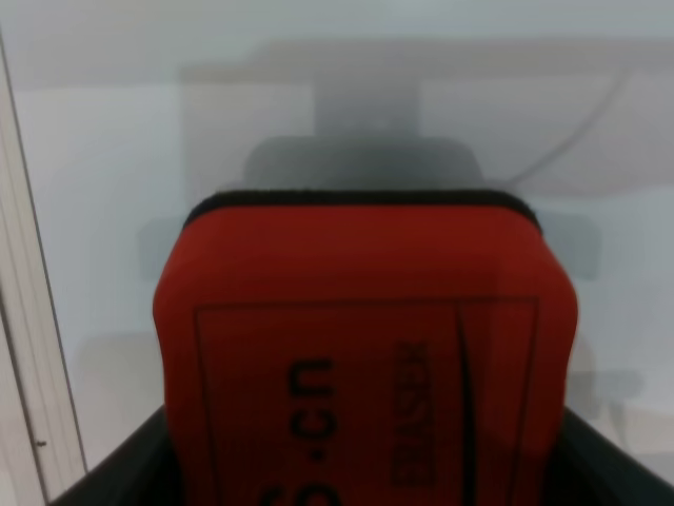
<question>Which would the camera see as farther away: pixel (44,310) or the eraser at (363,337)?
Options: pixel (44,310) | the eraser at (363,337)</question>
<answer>pixel (44,310)</answer>
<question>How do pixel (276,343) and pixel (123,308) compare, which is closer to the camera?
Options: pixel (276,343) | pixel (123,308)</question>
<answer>pixel (276,343)</answer>
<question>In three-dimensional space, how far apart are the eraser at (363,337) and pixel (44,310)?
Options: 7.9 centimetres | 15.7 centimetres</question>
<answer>7.9 centimetres</answer>
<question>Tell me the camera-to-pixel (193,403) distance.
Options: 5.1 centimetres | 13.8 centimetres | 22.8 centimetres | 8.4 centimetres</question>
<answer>8.4 centimetres</answer>
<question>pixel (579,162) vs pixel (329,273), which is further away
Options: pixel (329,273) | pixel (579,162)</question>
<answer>pixel (579,162)</answer>
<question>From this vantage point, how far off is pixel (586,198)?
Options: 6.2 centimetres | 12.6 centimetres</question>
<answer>12.6 centimetres</answer>
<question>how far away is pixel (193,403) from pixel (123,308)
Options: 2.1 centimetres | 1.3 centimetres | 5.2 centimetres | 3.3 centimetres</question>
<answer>5.2 centimetres</answer>
